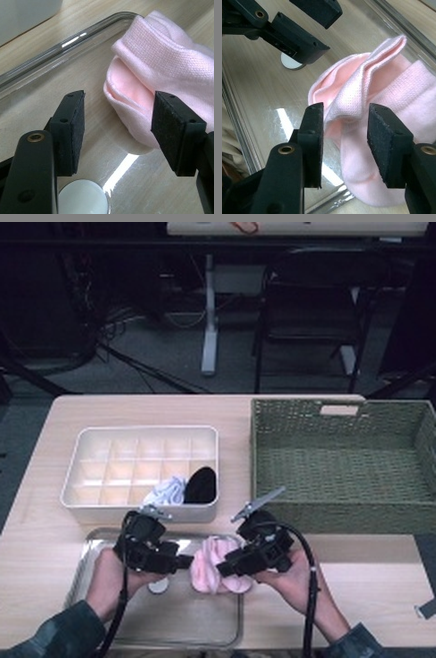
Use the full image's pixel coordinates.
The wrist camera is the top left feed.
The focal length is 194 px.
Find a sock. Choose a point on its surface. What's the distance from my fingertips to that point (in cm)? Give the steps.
Where the fingertips would meet: pixel (123, 110), depth ≈ 11.2 cm
Sock: pixel (170, 67), depth ≈ 11.7 cm
Ahead = object depth - fingertip depth = 11.7 - 11.2 = 0.5 cm
Right of the fingertips ≈ 2.9 cm
Down from the fingertips ≈ -2.6 cm
Total distance = sqrt(ahead^2 + right^2 + down^2) = sqrt(0.5^2 + 2.9^2 + (-2.6)^2) = 3.9 cm
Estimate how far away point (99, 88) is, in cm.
15.8
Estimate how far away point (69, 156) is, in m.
0.071
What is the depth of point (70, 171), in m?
0.072
